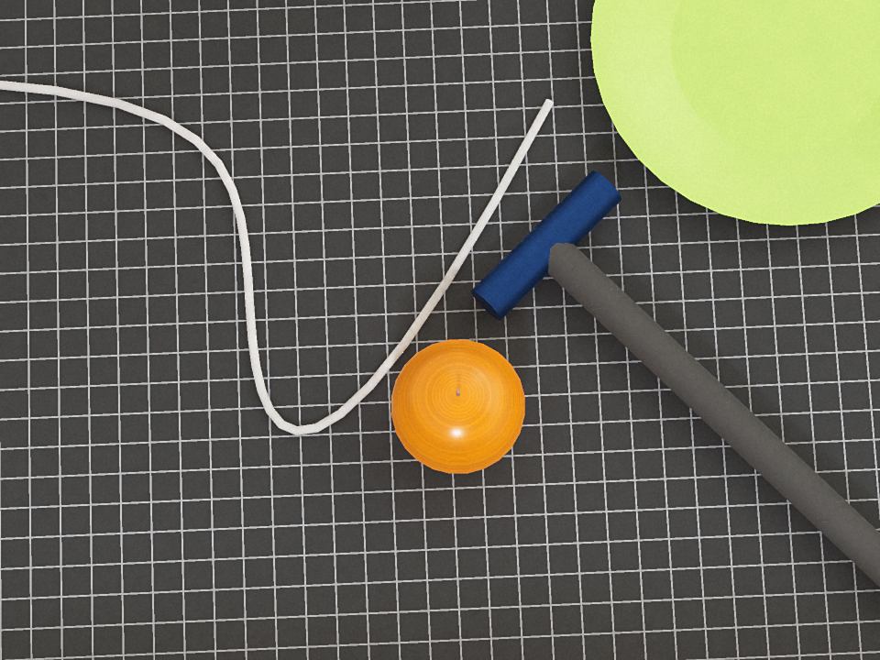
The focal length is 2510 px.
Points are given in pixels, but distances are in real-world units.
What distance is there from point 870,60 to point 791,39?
0.173ft

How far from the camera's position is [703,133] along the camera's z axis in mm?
1618

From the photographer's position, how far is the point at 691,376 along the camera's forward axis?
156.4cm

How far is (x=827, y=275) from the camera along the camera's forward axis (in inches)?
63.14

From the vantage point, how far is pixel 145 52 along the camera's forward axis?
163.9 centimetres

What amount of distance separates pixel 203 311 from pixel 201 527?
13.9 centimetres

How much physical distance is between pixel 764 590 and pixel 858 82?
33.7cm

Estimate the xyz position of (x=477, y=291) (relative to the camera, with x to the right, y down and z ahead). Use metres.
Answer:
(0.023, -0.024, 1.578)

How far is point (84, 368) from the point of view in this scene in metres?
1.593

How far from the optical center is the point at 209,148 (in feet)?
5.318

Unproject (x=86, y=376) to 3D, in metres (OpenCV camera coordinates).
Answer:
(-0.224, 0.029, 1.592)

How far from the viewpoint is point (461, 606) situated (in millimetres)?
1559

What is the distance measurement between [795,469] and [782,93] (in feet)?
0.822

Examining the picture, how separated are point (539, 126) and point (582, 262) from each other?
0.100m

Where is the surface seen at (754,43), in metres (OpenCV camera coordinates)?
(0.205, -0.186, 1.634)

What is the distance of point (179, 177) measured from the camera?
1.620 metres

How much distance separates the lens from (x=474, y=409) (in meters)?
1.510

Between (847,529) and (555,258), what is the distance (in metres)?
0.247
